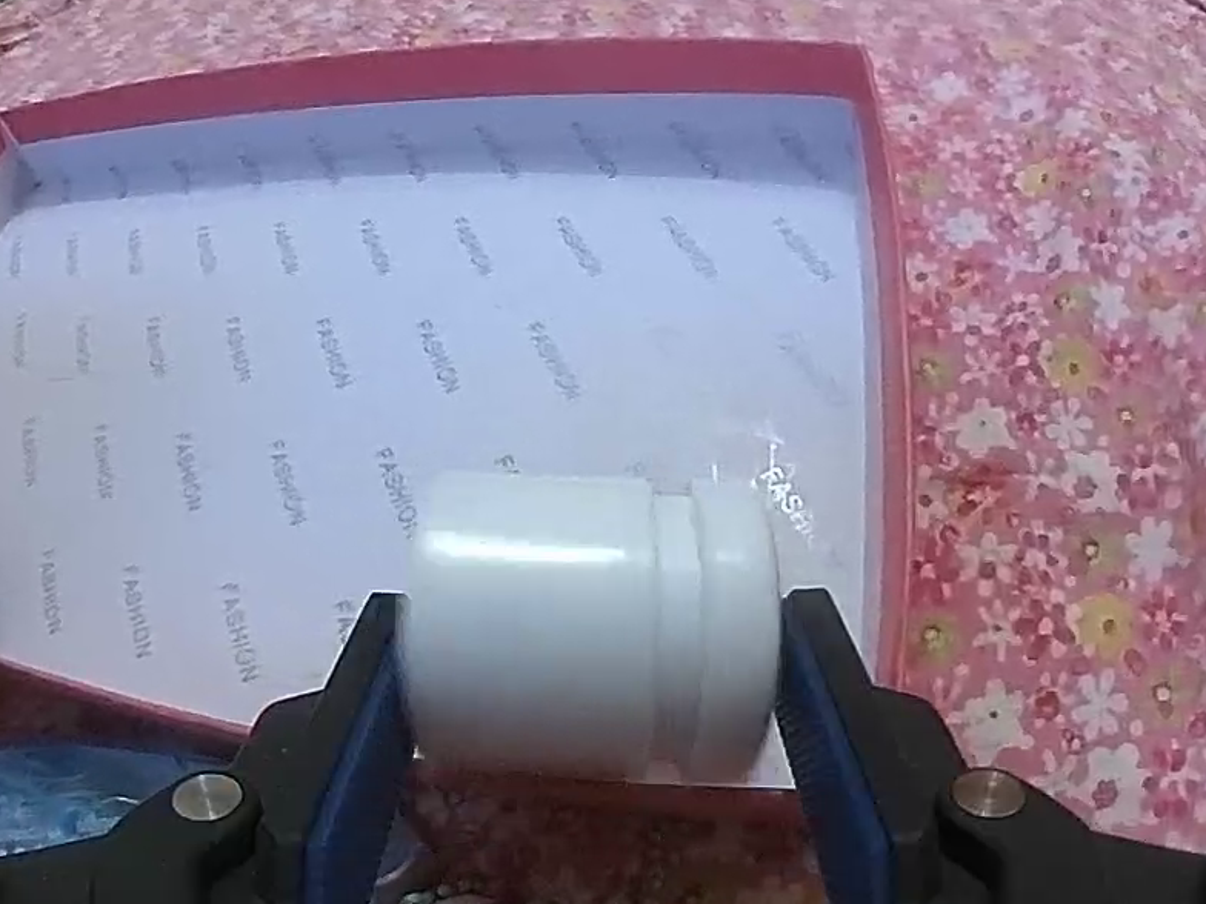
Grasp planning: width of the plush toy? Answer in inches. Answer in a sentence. This image doesn't seem to have a plush toy in it.
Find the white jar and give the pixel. x=586, y=608
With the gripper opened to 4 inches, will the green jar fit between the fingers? I don't see the green jar anywhere in the frame.
